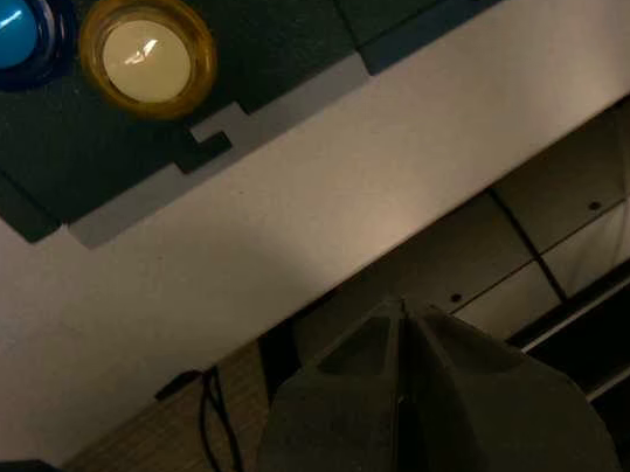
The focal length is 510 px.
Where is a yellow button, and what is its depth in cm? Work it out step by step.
Position in the image: (145, 53)
Opposite edges: (146, 21), (146, 102)
Size in pixels = 102 - 21 = 81 px
True size: about 1.9 cm
Depth = focal length * true size / size in pixels = 510 * 1.9 / 81 = 12.0 cm
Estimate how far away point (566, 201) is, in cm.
44.0
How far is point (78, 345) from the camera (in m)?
0.27
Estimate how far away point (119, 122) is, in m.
0.14
